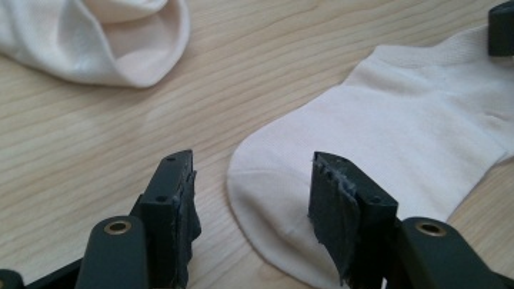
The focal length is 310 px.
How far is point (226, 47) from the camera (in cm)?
18.3
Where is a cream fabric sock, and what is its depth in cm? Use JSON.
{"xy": [421, 118], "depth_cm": 16.1}
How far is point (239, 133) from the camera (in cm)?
14.9
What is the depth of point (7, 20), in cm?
15.1
